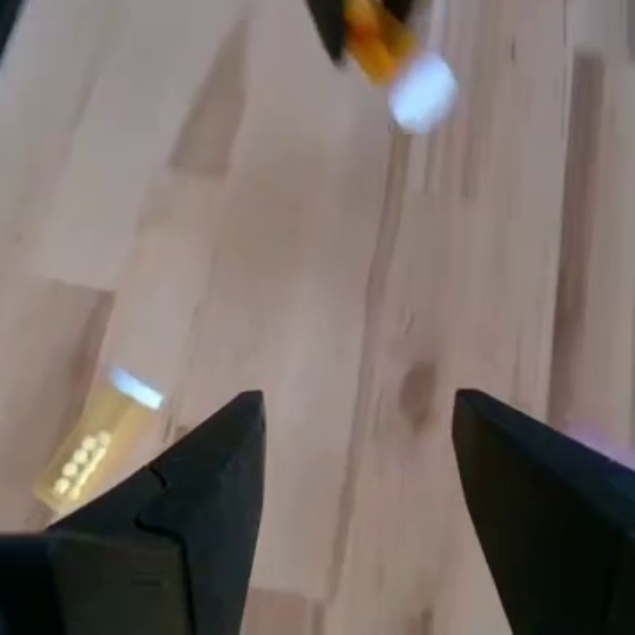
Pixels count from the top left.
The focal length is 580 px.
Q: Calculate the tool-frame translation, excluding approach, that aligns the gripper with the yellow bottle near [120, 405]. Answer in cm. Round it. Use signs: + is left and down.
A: (10, 8)
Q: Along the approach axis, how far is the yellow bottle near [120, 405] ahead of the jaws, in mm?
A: 142
